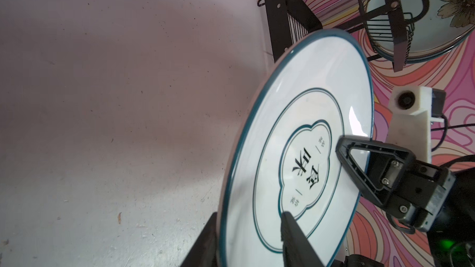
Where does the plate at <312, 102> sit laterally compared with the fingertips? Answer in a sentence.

Compared with the fingertips, the plate at <312, 102> sits off to the side by 0.05 meters right.

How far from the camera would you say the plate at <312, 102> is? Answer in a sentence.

The depth of the plate at <312, 102> is 0.14 meters.

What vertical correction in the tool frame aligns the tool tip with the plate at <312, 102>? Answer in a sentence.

In the gripper's own frame, the plate at <312, 102>'s up/down displacement from the approach line is 0.04 meters up.

